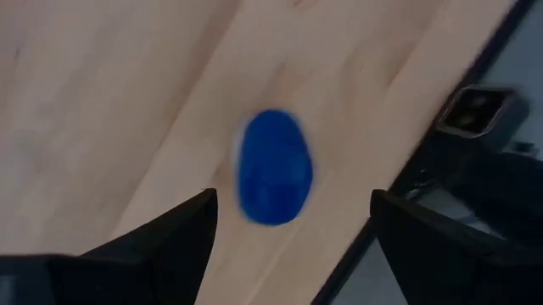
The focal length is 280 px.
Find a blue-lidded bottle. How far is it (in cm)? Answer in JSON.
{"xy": [273, 166], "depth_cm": 13.7}
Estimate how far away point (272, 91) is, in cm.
22.0
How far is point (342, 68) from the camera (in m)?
0.23
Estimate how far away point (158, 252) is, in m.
0.06
